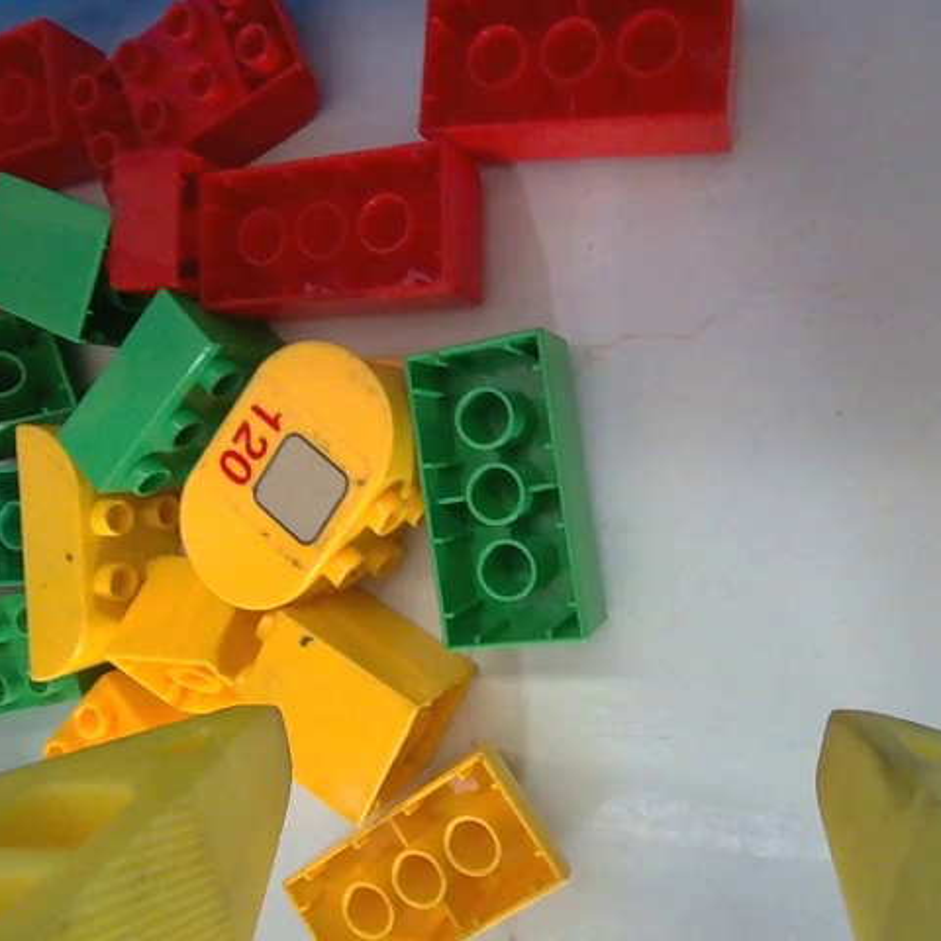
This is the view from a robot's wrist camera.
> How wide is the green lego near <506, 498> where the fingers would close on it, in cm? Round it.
3 cm.
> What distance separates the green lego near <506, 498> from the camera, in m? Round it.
0.16 m.
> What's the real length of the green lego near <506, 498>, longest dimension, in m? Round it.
0.06 m.
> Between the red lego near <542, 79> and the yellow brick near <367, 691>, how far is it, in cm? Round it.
13 cm.
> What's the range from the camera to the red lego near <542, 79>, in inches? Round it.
6 in.
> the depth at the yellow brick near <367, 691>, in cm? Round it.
16 cm.
